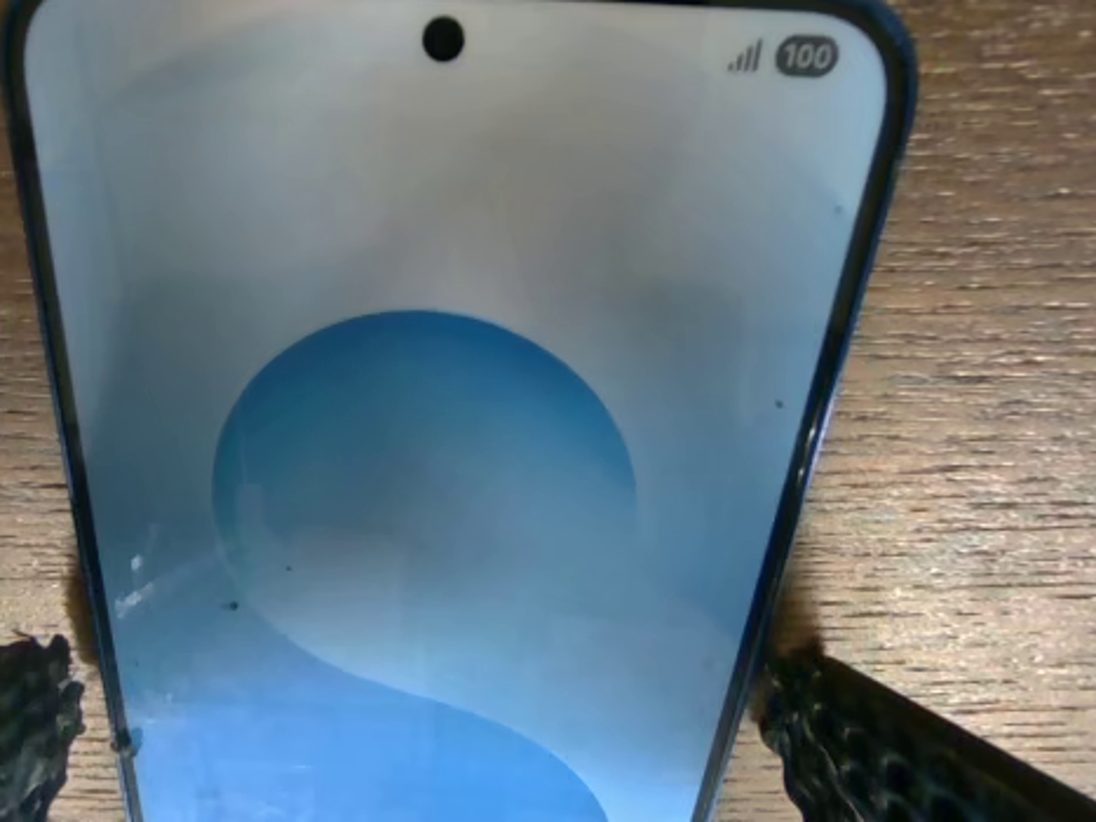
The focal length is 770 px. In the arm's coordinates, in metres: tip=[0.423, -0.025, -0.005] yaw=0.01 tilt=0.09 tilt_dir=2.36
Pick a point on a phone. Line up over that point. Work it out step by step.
Phone: at (454, 233)
Spot straight below the gripper: (430, 689)
Error right in the picture ~ 0.003 m
Error up in the picture ~ 0.056 m
Picture right, in the arm's axes = (cos(yaw), sin(yaw)) = (cos(0.01), sin(0.01)) = (1.000, 0.010)
Picture up, in the arm's axes = (-sin(yaw), cos(yaw)) = (-0.010, 1.000)
Move = error right * picture right + error up * picture up = 0.003 * (1.000, 0.010) + 0.056 * (-0.010, 1.000) = (0.002, 0.056) m
New position = tip + move = (0.423, -0.025) + (0.002, 0.056) = (0.425, 0.031) m
Length of the move = sqrt(0.002**2 + 0.056**2) = 0.056 m
Lined up before moving (within 0.02 m)? 0.056 >= 0.02, so no
